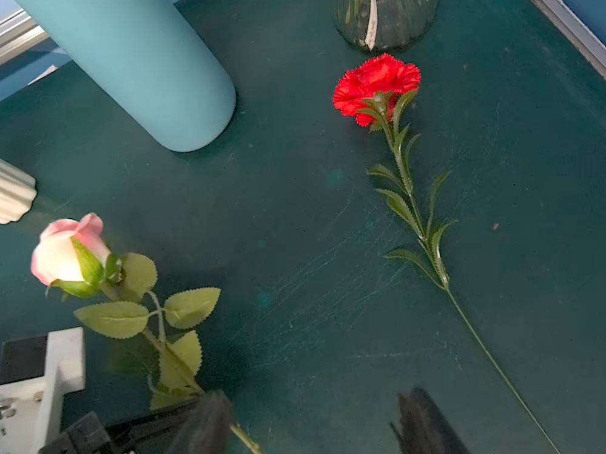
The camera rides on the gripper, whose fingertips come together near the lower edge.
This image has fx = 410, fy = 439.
[request] distance left right from fingers to the pink rose bud at pixel <71, 249>?
[reply] 184 mm to the left
